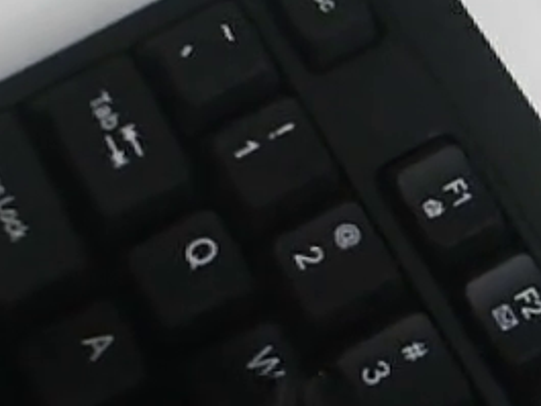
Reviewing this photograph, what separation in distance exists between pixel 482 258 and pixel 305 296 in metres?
0.026

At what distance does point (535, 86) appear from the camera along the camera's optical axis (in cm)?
17.4

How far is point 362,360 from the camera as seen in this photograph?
14.0 centimetres

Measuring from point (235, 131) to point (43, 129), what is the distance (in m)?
0.030

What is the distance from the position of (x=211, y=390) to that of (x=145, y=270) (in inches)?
0.79

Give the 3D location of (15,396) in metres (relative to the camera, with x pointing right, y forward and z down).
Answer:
(-0.036, 0.142, 0.027)

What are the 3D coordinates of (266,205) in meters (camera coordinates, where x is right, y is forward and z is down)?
(-0.001, 0.148, 0.000)

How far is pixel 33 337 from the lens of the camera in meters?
0.144

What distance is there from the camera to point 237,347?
0.466ft

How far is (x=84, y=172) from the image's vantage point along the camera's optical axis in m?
0.151

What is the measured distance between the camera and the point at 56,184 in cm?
15.2

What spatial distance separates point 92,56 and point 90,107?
11 mm

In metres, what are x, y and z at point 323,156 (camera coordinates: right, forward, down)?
(0.008, 0.150, -0.007)

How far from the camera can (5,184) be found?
0.496 feet

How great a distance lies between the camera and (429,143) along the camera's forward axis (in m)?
0.152

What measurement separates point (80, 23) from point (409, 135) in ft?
0.211

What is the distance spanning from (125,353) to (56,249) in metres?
0.019

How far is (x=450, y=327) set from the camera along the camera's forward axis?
14.2 centimetres
